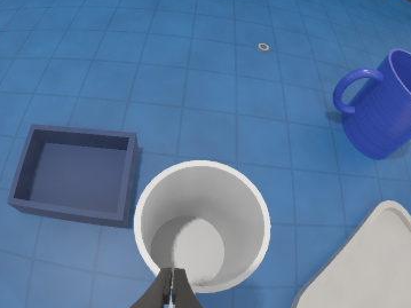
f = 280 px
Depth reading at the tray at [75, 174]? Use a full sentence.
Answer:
The range from the camera to the tray at [75, 174] is 23.2 cm.
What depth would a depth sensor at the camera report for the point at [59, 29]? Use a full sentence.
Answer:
The camera sees the point at [59, 29] at a depth of 31.8 cm.
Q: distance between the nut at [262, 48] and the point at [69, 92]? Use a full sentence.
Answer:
The distance separating the nut at [262, 48] and the point at [69, 92] is roughly 23.4 cm.
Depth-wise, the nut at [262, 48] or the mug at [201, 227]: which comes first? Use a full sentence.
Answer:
Comparing how far the nut at [262, 48] and the mug at [201, 227] are from the camera, the nearer is the mug.
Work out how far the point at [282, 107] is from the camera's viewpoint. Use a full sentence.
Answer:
In camera coordinates, the point at [282, 107] has a depth of 30.2 cm.
